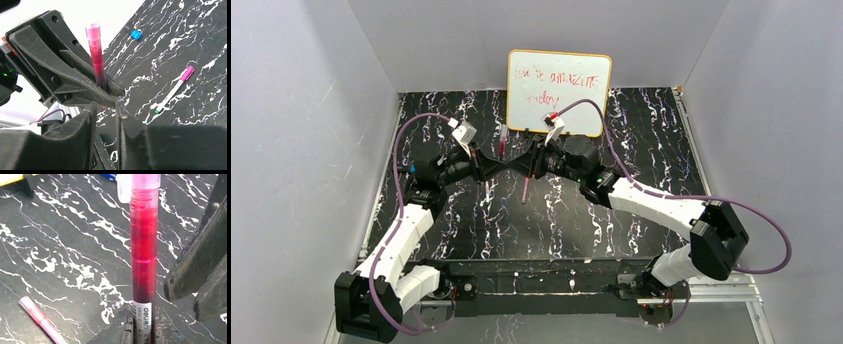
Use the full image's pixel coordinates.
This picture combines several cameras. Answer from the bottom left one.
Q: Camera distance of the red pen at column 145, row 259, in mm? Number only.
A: 102
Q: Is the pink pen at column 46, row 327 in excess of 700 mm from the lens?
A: no
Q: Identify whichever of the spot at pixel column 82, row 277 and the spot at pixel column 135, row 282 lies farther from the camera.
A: spot at pixel column 82, row 277
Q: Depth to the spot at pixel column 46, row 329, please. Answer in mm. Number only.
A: 354
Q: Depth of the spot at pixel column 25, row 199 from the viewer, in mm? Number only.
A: 470
